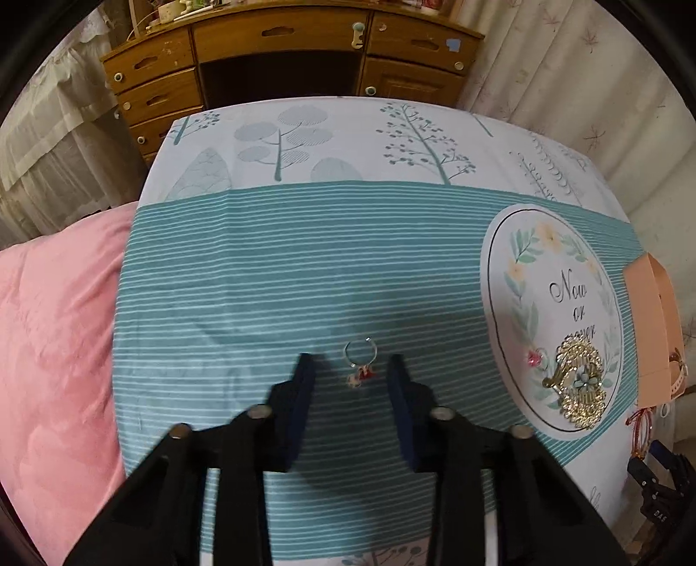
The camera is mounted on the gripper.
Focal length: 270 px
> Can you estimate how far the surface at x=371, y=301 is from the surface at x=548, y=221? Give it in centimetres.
around 19.8 cm
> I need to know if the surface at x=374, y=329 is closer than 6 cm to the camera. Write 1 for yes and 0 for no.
0
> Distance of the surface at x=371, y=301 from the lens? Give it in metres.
around 0.145 m
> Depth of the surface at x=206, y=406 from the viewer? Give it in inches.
around 4.5 in
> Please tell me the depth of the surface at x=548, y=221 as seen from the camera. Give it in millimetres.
around 193 mm
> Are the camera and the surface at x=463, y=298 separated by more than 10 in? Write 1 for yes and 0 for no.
0
